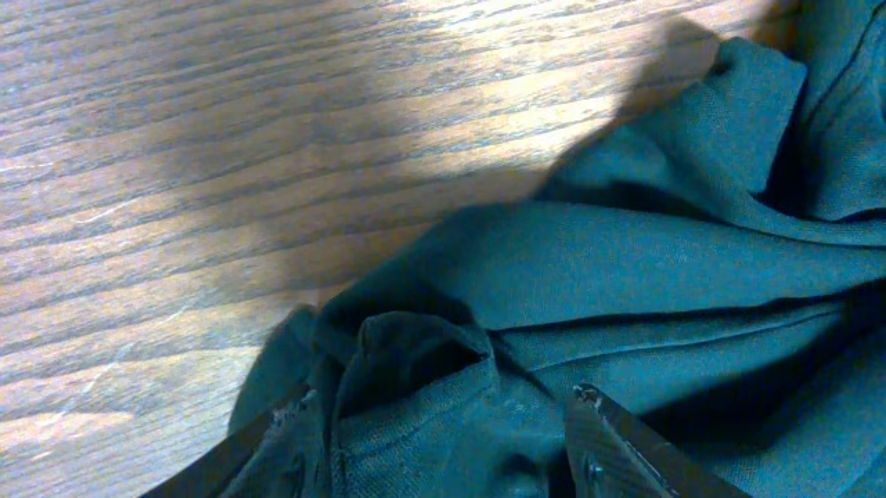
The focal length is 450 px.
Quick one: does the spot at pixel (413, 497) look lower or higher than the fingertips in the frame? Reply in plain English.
In the frame, the spot at pixel (413, 497) appears lower than the fingertips.
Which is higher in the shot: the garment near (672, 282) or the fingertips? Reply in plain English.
The garment near (672, 282) is higher in the shot.
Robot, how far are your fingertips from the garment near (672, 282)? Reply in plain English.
Looks like 102 millimeters.
